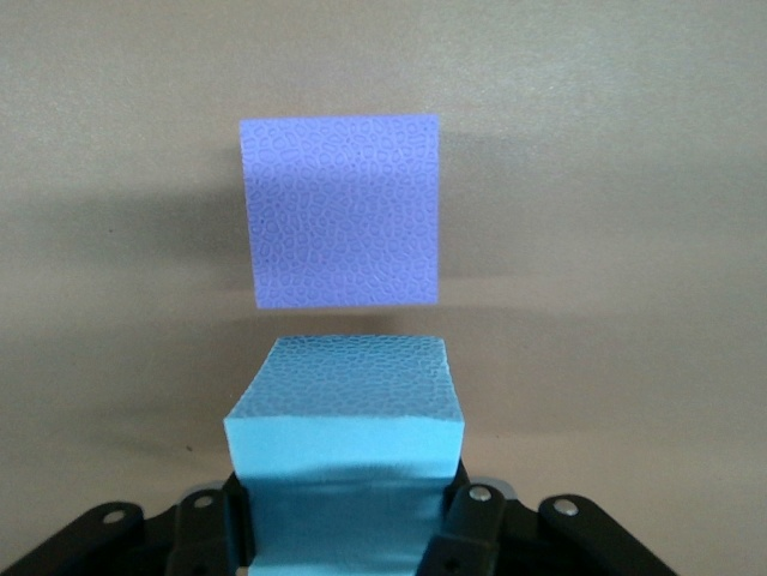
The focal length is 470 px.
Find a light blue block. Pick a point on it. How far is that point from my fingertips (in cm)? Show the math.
Where the fingertips would meet: pixel (356, 458), depth ≈ 16.4 cm
Light blue block: pixel (344, 431), depth ≈ 11.5 cm
Forward = object depth − fingertip depth = 11.5 − 16.4 = -4.9 cm
Right of the fingertips ≈ 0.0 cm
Down from the fingertips ≈ -2.5 cm
Straight-line distance = √(forward² + right² + down²) = √((-4.9)² + 0.0² + (-2.5)²) = 5.5 cm
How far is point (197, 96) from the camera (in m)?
0.190
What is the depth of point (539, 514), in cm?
10.9
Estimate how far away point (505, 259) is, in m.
0.211
